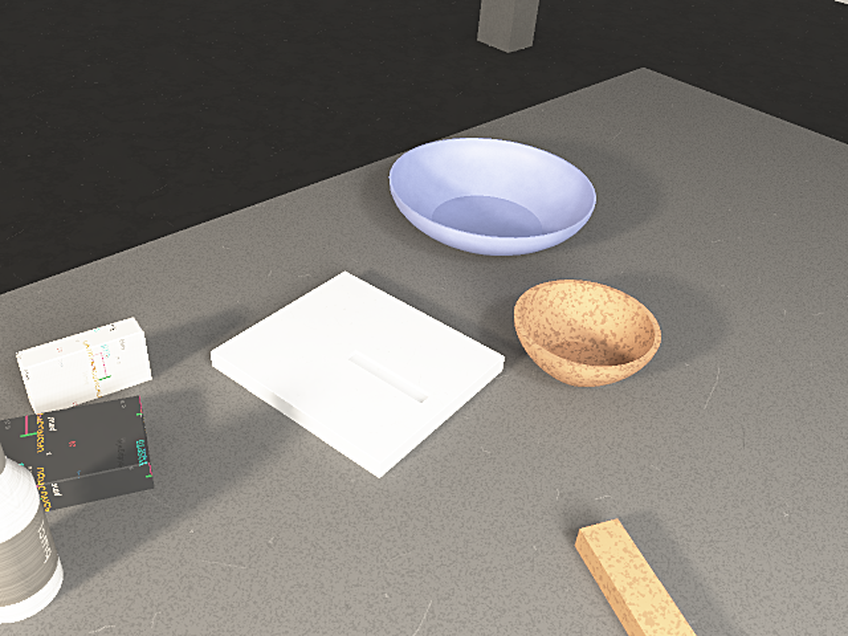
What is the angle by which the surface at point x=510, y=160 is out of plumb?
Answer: 36°
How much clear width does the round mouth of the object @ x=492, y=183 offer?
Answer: 8 inches
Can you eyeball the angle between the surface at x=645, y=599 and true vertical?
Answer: 90°
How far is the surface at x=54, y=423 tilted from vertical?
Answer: 90°
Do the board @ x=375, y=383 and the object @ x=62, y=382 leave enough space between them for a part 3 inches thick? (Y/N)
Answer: N
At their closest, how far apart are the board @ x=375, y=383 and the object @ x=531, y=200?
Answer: 3 inches
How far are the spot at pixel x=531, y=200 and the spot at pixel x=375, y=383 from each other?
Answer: 13 inches
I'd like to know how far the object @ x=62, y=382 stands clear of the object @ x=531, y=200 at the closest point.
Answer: 10 inches
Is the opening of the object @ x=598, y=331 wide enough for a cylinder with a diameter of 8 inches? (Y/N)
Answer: N
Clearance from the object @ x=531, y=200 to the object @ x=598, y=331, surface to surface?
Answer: 2 inches
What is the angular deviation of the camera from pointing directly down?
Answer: 53°
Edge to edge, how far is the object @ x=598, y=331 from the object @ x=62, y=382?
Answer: 11 inches
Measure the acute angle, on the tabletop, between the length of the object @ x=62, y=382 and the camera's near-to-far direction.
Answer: 52°
